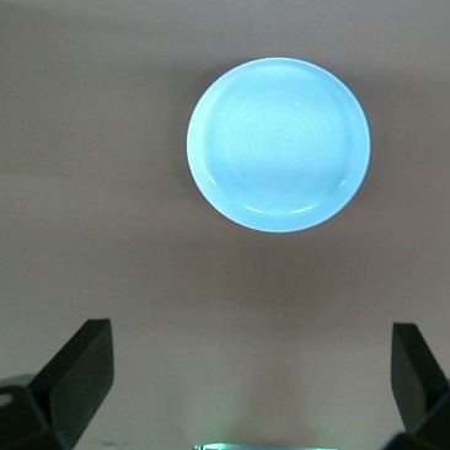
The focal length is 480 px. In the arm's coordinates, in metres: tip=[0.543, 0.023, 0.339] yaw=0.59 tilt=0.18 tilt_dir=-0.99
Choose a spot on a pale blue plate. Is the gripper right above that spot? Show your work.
Pale blue plate: at (278, 134)
Spot straight below the gripper: (274, 121)
Error right in the picture ≈ 0.004 m
Error up in the picture ≈ -0.014 m
Picture right, in the arm's axes = (cos(yaw), sin(yaw)) = (cos(0.59), sin(0.59)) = (0.831, 0.556)
Picture up, in the arm's axes = (-sin(yaw), cos(yaw)) = (-0.556, 0.831)
Move = error right × picture right + error up × picture up = 0.004 × (0.831, 0.556) + (-0.014) × (-0.556, 0.831) = (0.011, -0.009) m
New position = tip + move = (0.543, 0.023) + (0.011, -0.009) = (0.554, 0.014) m
Distance to move = √(0.011² + (-0.009)²) = 0.014 m
Lined up (within 0.02 m)? 0.014 < 0.02, so yes
